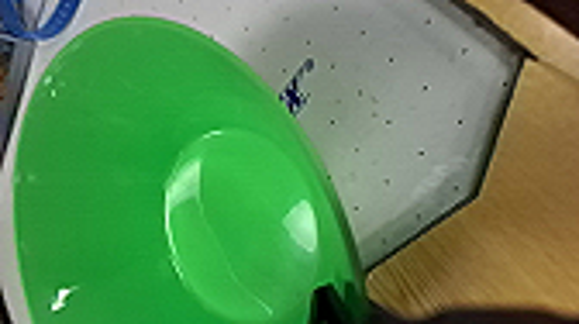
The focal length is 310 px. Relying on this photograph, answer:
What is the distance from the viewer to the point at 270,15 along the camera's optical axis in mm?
219

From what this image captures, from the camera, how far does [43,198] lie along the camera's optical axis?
18.0cm

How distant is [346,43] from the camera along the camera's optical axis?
192 millimetres

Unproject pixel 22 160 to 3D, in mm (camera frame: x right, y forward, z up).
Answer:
(-150, 176, 1)

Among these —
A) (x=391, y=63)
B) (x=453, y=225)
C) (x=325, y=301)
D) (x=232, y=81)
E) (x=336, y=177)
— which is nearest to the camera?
(x=325, y=301)

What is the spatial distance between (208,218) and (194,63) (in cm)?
9.7

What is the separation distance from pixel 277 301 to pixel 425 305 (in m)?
0.079

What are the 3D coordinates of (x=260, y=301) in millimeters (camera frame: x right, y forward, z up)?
(-16, 176, -79)

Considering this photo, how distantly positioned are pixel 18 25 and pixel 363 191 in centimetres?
52.7

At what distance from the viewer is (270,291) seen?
0.173m

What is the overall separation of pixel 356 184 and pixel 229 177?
78 millimetres

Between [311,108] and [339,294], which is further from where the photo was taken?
[311,108]

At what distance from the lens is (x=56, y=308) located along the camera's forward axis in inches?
7.03

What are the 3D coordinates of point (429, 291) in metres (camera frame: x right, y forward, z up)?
(0.074, 0.163, -0.068)

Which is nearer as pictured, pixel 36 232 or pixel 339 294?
pixel 339 294

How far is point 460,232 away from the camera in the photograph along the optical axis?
0.505ft

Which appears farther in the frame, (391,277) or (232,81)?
(391,277)

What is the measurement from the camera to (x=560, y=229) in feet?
0.436

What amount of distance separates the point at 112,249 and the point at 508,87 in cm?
23.6

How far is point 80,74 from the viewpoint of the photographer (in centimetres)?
15.6

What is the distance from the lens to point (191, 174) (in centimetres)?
19.8

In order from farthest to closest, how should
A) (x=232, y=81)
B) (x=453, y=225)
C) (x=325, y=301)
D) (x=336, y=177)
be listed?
(x=336, y=177) → (x=453, y=225) → (x=232, y=81) → (x=325, y=301)

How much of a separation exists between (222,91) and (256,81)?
0.142ft
